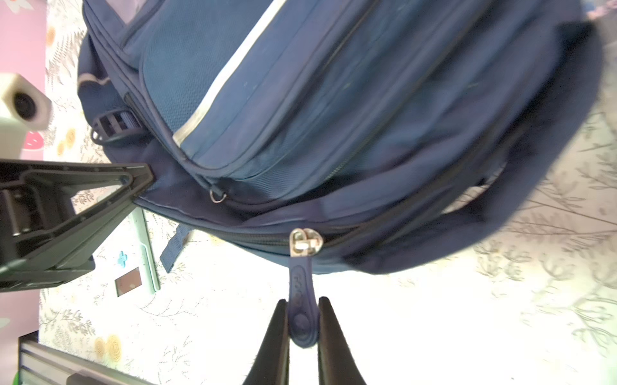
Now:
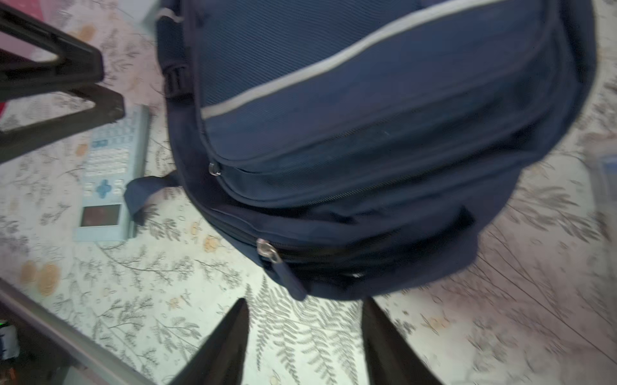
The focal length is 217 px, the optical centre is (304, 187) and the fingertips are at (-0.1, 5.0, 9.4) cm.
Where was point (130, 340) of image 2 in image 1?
[186, 376]
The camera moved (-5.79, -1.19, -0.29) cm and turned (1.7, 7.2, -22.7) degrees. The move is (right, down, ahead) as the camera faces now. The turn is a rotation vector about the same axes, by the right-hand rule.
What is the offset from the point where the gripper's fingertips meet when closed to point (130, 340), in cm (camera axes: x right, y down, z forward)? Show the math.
Match in image 1: (186, 376)
Lens distortion: small, but non-square pixels can throw off triangulation
Estimated depth ≈ 23.6 cm
Right of the camera ≈ -19.0 cm
Down from the camera ≈ 15.7 cm
From the fingertips = (right, down, depth) − fingertips = (-19.0, 15.7, 23.6) − (-0.1, 5.0, 9.4) = (-18.9, 10.7, 14.2) cm
Between the fingers? no
